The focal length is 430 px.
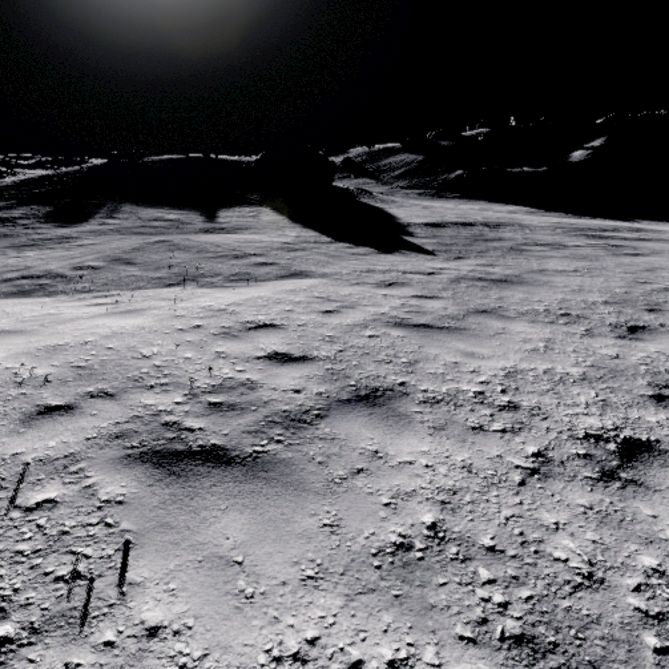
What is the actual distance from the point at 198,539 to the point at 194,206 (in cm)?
2002

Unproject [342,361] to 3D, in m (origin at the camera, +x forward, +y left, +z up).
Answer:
(5.00, -0.08, -0.29)

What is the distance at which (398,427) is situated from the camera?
3.83 meters

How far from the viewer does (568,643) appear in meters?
2.22

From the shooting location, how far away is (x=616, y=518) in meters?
3.00

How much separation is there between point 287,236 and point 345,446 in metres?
12.6

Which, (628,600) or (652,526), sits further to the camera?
(652,526)

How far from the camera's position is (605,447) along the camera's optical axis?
378cm

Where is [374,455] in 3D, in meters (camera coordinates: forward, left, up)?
(3.42, -0.30, -0.92)

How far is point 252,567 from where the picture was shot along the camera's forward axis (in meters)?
2.37

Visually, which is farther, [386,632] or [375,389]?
[375,389]

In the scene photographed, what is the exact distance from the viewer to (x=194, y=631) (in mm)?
2019

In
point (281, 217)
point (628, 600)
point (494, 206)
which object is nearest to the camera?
point (628, 600)

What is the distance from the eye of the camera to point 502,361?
546 cm

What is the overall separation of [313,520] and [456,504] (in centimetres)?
97

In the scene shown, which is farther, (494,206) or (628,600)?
(494,206)

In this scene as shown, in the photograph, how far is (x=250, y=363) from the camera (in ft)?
15.3

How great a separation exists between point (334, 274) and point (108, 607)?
805cm

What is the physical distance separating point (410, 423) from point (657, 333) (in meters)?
5.31

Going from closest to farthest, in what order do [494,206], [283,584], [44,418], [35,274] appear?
[283,584], [44,418], [35,274], [494,206]

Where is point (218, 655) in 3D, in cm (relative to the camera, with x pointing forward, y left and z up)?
(194, 51, -138)

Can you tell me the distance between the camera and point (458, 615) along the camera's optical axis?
7.49 feet

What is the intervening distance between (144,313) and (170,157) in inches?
1051
